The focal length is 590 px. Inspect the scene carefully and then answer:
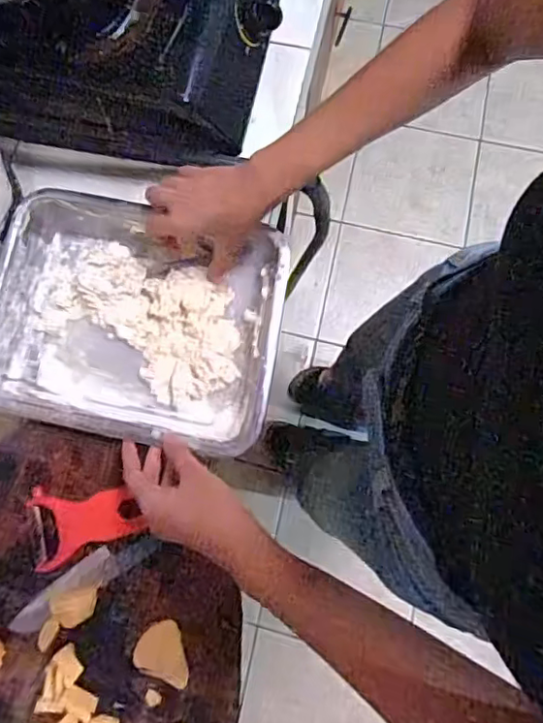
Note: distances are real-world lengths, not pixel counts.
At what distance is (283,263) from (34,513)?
0.317 meters

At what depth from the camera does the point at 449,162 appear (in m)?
1.451

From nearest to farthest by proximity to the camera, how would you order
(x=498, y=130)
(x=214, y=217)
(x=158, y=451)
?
(x=214, y=217) < (x=158, y=451) < (x=498, y=130)

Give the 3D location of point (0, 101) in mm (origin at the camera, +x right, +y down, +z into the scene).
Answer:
(-285, -274, 555)

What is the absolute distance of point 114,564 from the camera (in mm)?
533

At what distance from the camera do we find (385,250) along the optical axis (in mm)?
1421

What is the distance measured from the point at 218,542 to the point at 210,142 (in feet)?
1.229

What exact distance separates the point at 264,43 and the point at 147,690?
0.599 meters

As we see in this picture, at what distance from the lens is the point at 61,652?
52.3 cm

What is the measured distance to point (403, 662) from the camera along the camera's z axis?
39.5cm

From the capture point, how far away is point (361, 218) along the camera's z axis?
1.429m

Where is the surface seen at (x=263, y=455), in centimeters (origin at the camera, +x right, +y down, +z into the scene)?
(-2.3, 18.7, 135.5)

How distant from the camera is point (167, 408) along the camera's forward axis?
0.572 metres

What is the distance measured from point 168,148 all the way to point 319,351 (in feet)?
2.712

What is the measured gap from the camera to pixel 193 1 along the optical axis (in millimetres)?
522

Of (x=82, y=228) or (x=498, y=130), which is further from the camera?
(x=498, y=130)

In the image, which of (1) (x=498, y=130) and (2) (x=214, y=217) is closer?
(2) (x=214, y=217)

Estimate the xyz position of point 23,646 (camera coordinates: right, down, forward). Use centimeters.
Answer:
(-20.8, 22.8, 52.8)

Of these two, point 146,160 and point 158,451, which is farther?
point 146,160

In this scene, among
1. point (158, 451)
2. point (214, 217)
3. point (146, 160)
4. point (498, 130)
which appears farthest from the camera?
point (498, 130)

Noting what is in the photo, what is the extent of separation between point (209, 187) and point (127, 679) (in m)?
0.410

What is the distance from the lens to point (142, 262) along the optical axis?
58.8 centimetres

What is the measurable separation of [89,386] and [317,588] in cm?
28.0
